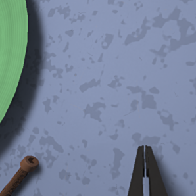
In terms of depth, which comes first from the camera: the bolt at (24, 169) or the surface at (181, 93)?
a: the surface at (181, 93)
b: the bolt at (24, 169)
-> a
distance from camera to the surface at (176, 94)?
a: 0.175 m
b: 0.083 m
c: 0.254 m
d: 0.121 m
-> d
I want to know how far the surface at (86, 69) is from the camera.
a: 0.256 m
b: 0.158 m
-> b
So which is further, the surface at (142, 25) or the surface at (23, 5)?
a: the surface at (23, 5)
b: the surface at (142, 25)
-> a
Say the depth of the surface at (7, 7).
a: 0.311 m
b: 0.189 m
-> b
